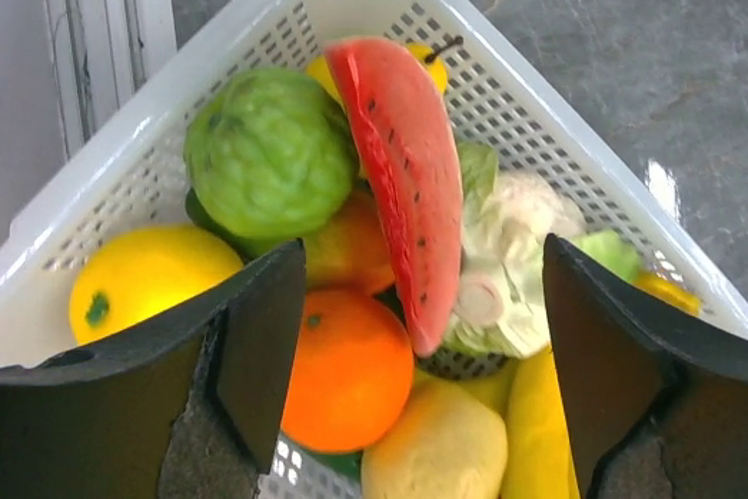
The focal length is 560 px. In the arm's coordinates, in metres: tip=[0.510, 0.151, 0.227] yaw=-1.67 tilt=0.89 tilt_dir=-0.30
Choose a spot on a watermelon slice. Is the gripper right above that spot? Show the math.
Watermelon slice: pixel (394, 102)
Spot straight below the gripper: (360, 215)
Error right in the image ≈ 0.006 m
Error up in the image ≈ 0.050 m
Image right, in the arm's axes = (cos(yaw), sin(yaw)) = (cos(-1.67), sin(-1.67)) = (-0.099, -0.995)
Image up, in the arm's axes = (-sin(yaw), cos(yaw)) = (0.995, -0.099)
Move = error right * image right + error up * image up = 0.006 * (-0.099, -0.995) + 0.050 * (0.995, -0.099) = (0.049, -0.011) m
New position = tip + move = (0.510, 0.151) + (0.049, -0.011) = (0.559, 0.140) m
Distance to move = sqrt(0.049^2 + (-0.011)^2) = 0.050 m
Lined up (within 0.02 m)? 0.050 >= 0.02, so no
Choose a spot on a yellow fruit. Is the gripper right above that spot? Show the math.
Yellow fruit: pixel (149, 269)
Spot straight below the gripper: (360, 215)
Error right in the image ≈ -0.095 m
Error up in the image ≈ -0.019 m
Image right, in the arm's axes = (cos(yaw), sin(yaw)) = (cos(-1.67), sin(-1.67)) = (-0.099, -0.995)
Image up, in the arm's axes = (-sin(yaw), cos(yaw)) = (0.995, -0.099)
Move = error right * image right + error up * image up = -0.095 * (-0.099, -0.995) + (-0.019) * (0.995, -0.099) = (-0.009, 0.096) m
New position = tip + move = (0.510, 0.151) + (-0.009, 0.096) = (0.501, 0.247) m
Distance to move = sqrt((-0.009)^2 + 0.096^2) = 0.096 m
Lined up (within 0.02 m)? 0.096 >= 0.02, so no
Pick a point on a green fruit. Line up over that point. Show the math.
Green fruit: pixel (269, 155)
Spot straight below the gripper: (360, 215)
Error right in the image ≈ -0.042 m
Error up in the image ≈ 0.029 m
Image right, in the arm's axes = (cos(yaw), sin(yaw)) = (cos(-1.67), sin(-1.67)) = (-0.099, -0.995)
Image up, in the arm's axes = (-sin(yaw), cos(yaw)) = (0.995, -0.099)
Move = error right * image right + error up * image up = -0.042 * (-0.099, -0.995) + 0.029 * (0.995, -0.099) = (0.033, 0.039) m
New position = tip + move = (0.510, 0.151) + (0.033, 0.039) = (0.543, 0.190) m
Distance to move = sqrt(0.033^2 + 0.039^2) = 0.051 m
Lined up before moving (within 0.02 m)? 0.051 >= 0.02, so no
